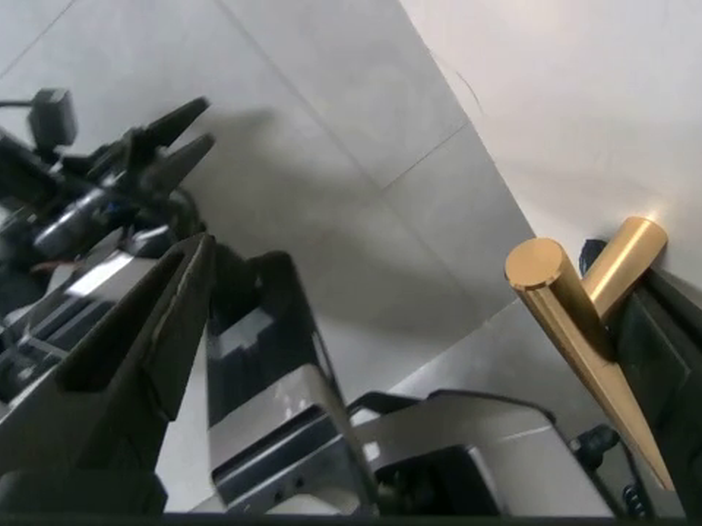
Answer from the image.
Estimate how far from the lens the surface at [448, 167] is. (in centimetres) Number only.
Answer: 66.0
Tell me the distance between the surface at [426, 347] and the surface at [234, 119]. (in centimetres) Number only.
Answer: 53.6
please estimate depth for the surface at [338, 110]
(in centimetres) Number only.
Answer: 60.7
which of the surface at [95, 91] and the surface at [518, 434] does the camera see from farther away
Answer: surface at [95, 91]
How much distance separates the camera from the surface at [234, 119]? (in centimetres) Number only.
Answer: 59.1
